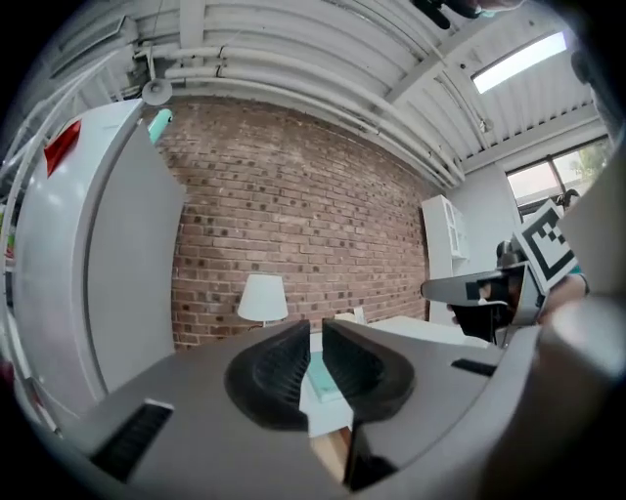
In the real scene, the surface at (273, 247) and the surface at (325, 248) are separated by 31.7 centimeters, point to point.
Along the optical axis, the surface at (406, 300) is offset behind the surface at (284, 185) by 29.8 centimeters.
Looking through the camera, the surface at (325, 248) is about 90.9 centimeters away.
